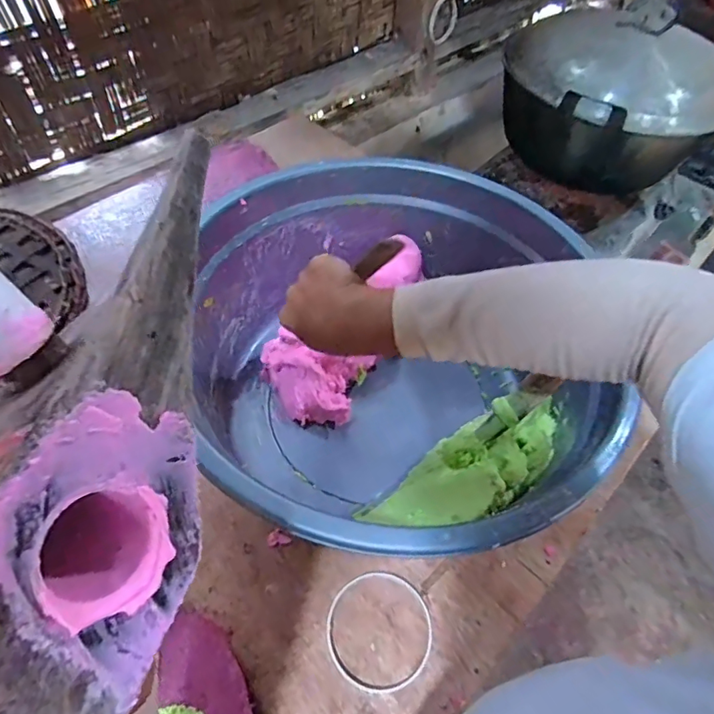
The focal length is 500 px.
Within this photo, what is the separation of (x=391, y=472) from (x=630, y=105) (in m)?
0.783

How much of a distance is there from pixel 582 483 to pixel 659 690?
0.132 metres

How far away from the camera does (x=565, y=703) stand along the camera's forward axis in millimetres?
263

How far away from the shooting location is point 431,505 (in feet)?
1.352

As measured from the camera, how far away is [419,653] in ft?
1.395

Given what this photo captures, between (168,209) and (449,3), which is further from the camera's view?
(449,3)

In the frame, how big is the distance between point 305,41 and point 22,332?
978 mm

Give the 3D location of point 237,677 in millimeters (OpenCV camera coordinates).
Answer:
(-92, 247, 391)

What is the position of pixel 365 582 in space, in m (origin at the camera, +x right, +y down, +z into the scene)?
(0.008, 0.204, 0.454)

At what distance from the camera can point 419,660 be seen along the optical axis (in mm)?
422

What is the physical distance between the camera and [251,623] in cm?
43.0

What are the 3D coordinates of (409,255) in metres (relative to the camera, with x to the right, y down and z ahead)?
(0.061, -0.119, 0.576)

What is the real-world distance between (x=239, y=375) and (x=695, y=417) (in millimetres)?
447

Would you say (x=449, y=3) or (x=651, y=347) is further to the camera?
(x=449, y=3)

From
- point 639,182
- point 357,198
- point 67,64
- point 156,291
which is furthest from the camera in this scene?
point 639,182

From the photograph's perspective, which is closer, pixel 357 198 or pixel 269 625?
pixel 269 625

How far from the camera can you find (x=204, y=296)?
1.581 feet

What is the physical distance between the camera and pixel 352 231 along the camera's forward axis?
0.597 meters

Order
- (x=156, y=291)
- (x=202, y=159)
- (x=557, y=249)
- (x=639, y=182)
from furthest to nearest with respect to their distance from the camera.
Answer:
(x=639, y=182) → (x=557, y=249) → (x=202, y=159) → (x=156, y=291)

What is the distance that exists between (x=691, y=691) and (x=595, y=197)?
0.947 meters

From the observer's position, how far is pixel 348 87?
103.3 centimetres

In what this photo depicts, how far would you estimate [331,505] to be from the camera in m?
0.495

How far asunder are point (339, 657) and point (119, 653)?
12.44 inches
